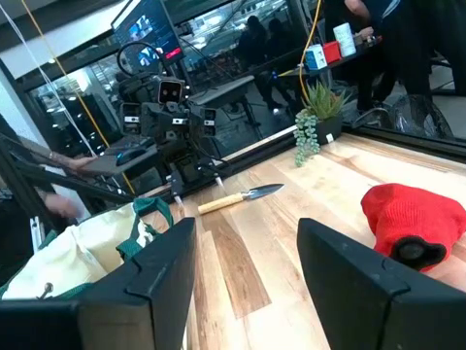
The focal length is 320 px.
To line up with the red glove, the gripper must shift right.
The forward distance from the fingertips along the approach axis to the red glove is 15.4 cm.
